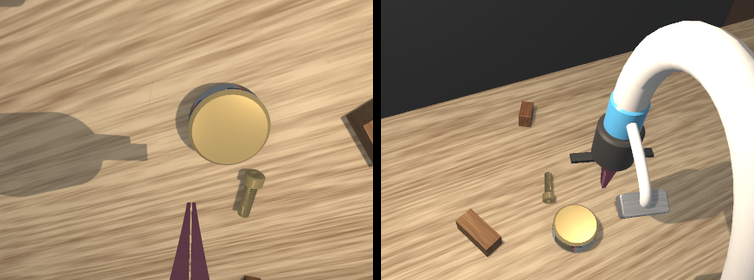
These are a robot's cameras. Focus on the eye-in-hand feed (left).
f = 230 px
To grasp the bolt, the jaws have to slide right.
The forward distance from the fingertips along the gripper's axis to the bolt is 11.6 centimeters.
